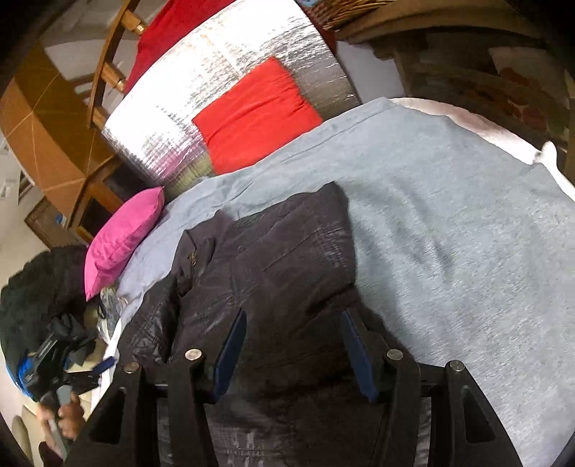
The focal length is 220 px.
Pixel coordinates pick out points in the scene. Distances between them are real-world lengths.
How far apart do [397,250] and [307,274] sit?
0.296 feet

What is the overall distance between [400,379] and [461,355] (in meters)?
0.113

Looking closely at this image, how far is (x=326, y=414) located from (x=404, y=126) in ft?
1.436

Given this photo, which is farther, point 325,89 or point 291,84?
point 325,89

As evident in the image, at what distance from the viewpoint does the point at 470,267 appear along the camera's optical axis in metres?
0.147

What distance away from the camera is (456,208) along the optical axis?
7.13 inches

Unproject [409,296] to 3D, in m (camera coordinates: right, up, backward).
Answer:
(0.101, -0.038, -0.169)

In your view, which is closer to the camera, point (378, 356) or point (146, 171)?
point (378, 356)

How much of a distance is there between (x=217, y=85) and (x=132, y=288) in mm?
817

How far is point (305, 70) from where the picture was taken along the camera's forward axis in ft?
2.045

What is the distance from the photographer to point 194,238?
0.434 meters

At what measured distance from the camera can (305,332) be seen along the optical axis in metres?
0.162

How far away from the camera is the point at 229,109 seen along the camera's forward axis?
0.657 meters

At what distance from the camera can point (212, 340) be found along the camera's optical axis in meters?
0.087

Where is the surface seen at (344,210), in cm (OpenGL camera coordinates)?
(5.5, 4.3, -21.9)

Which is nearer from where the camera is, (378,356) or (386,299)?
(378,356)

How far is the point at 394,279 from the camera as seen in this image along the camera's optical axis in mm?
184

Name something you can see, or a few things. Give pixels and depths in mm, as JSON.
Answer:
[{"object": "silver quilted cushion", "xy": [216, 83], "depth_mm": 643}, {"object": "grey blanket", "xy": [449, 223], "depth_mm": 179}, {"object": "red cushion", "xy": [255, 111], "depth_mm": 623}, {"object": "pink pillow", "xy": [122, 237], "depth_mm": 499}]
